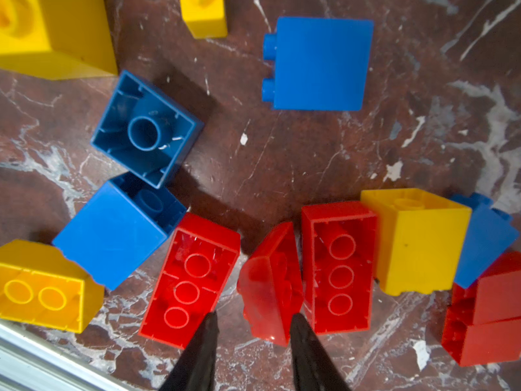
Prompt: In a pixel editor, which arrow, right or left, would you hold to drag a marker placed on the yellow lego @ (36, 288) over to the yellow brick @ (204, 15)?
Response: right

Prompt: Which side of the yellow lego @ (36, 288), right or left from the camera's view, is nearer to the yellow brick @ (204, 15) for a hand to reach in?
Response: right

